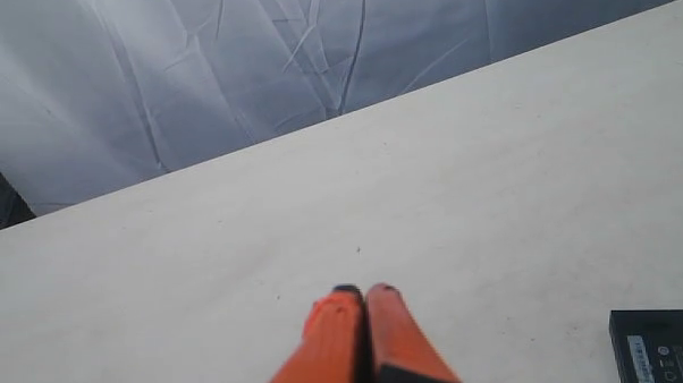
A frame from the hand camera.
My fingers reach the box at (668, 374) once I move 8 inches to the right, 7 inches down and 7 inches forward.
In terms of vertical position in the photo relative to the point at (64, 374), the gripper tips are further up.
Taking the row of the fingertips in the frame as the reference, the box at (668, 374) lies below it.
